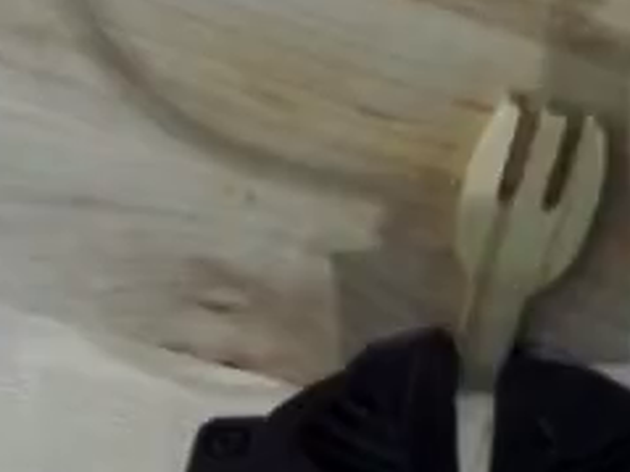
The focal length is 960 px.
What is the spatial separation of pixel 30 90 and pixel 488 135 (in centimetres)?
8.5

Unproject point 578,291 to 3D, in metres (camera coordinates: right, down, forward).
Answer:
(0.054, 0.011, 0.193)

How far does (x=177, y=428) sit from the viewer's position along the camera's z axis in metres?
0.229

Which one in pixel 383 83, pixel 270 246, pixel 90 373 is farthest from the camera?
pixel 90 373

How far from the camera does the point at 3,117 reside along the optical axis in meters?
0.194

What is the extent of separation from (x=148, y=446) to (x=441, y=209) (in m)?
0.095

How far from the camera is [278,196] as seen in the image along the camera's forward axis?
0.633ft

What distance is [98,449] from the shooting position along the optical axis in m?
0.236

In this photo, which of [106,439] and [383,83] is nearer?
[383,83]

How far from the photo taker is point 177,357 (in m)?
0.218

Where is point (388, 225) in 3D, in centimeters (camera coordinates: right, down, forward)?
(1.5, -0.2, 19.2)

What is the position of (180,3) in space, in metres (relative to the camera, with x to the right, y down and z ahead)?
(-0.023, -0.040, 0.176)

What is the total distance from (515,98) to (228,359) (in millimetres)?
87

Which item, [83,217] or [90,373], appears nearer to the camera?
[83,217]

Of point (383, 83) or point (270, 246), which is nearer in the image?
point (383, 83)

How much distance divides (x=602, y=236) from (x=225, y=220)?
75 millimetres

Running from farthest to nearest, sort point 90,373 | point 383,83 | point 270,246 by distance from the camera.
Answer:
point 90,373 > point 270,246 > point 383,83

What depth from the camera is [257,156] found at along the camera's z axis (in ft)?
0.621

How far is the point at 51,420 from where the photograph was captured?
233mm

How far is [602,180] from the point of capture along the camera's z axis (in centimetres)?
18.0

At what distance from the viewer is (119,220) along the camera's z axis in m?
0.202

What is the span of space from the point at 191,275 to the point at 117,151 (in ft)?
0.097

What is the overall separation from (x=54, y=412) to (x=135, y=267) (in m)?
0.048
